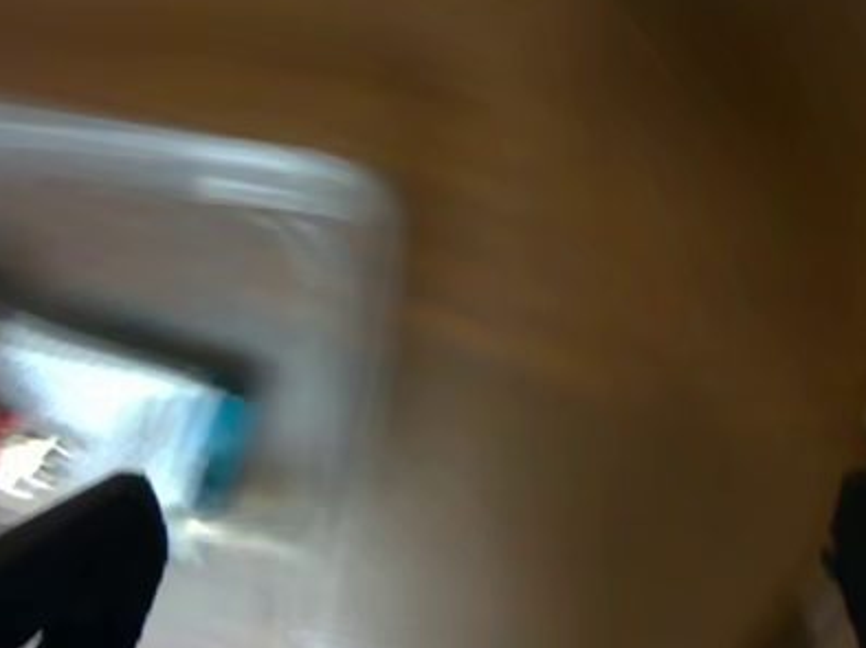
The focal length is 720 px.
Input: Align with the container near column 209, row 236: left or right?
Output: From what I can see, left.
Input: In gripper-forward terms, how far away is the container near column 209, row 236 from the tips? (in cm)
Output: It's 22.8 centimeters.
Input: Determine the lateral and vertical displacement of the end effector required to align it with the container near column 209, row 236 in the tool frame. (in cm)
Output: Shift 12.6 centimeters left and 5.1 centimeters down.
